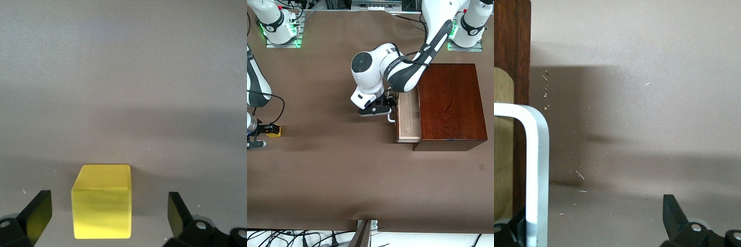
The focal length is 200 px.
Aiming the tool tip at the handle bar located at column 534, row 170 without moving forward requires 4 centimetres left and 4 centimetres up.
